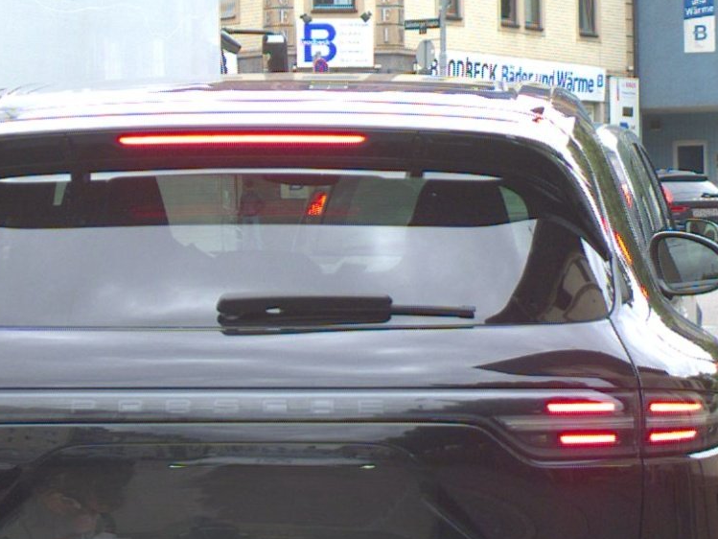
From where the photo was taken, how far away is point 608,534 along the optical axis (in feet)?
18.2

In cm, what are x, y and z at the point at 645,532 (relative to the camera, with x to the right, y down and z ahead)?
(48, 44, 554)

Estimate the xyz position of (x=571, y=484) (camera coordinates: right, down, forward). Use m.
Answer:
(0.36, 0.37, 5.62)

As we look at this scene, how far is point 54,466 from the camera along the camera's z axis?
5642 mm

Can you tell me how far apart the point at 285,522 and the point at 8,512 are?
0.50 metres

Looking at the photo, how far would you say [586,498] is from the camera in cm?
558

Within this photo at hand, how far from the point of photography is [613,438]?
18.6 ft

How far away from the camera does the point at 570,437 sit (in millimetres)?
5605

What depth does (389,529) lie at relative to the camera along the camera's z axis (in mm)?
5583

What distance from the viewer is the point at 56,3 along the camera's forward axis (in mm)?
14199

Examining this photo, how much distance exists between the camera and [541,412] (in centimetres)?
563

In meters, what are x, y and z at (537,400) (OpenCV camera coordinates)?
(0.30, 0.22, 5.58)

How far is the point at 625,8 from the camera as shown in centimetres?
7719

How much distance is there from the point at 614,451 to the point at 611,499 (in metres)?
0.10

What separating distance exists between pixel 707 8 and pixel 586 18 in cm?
430
